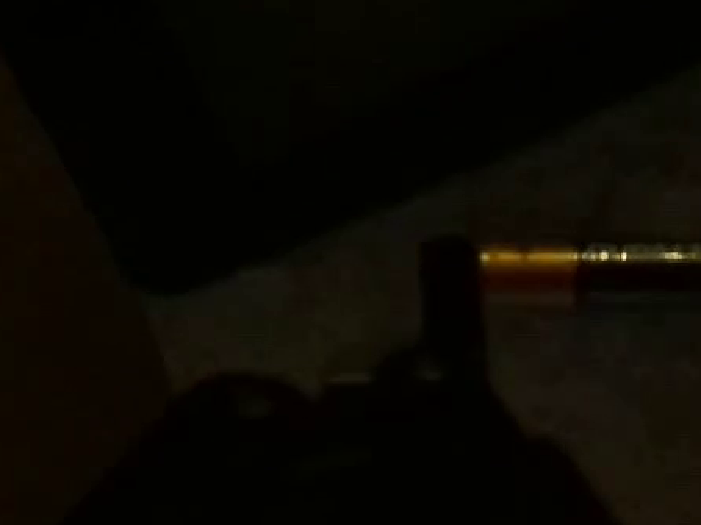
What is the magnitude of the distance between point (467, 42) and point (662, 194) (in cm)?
5.8

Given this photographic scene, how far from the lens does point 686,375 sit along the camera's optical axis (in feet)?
0.915

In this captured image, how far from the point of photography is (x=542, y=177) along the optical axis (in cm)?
27.0

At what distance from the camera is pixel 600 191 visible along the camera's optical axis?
26.8 cm

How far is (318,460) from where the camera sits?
0.392 feet

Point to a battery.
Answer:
[526,274]

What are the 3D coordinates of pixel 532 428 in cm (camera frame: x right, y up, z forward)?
(4.6, -4.2, 29.2)

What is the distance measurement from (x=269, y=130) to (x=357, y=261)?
0.129ft

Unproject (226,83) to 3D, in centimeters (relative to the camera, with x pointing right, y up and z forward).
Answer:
(-3.0, 4.4, 28.0)

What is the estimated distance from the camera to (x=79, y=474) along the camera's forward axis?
3.189 feet

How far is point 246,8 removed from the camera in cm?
27.3

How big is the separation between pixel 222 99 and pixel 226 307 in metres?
0.054

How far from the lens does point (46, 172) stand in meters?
0.902

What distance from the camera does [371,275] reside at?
0.944 ft

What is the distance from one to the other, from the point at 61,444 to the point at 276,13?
757 mm
